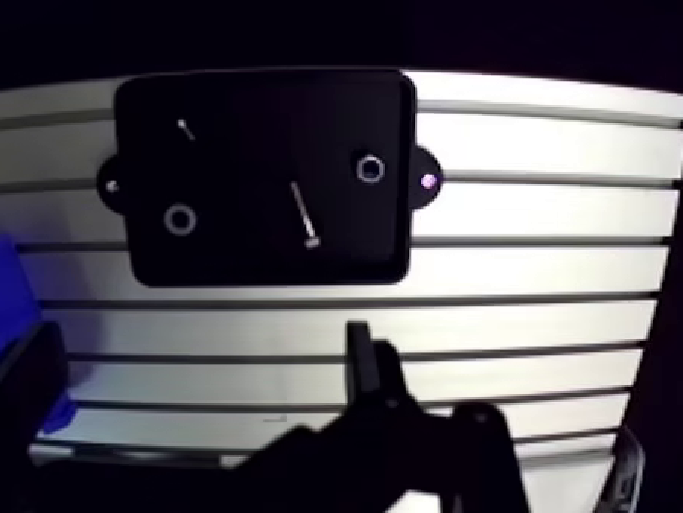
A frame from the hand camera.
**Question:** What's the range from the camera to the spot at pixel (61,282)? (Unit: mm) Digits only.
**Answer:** 423

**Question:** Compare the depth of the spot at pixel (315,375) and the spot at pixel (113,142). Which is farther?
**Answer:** spot at pixel (315,375)

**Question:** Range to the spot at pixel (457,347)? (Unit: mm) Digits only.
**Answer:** 464

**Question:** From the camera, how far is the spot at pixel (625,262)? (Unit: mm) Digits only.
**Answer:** 444

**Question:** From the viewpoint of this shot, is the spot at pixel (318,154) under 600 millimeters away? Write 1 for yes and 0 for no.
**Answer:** 1

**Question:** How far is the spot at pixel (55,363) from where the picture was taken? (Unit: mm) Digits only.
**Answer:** 156

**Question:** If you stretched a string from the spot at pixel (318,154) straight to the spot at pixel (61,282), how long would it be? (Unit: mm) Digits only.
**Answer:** 226

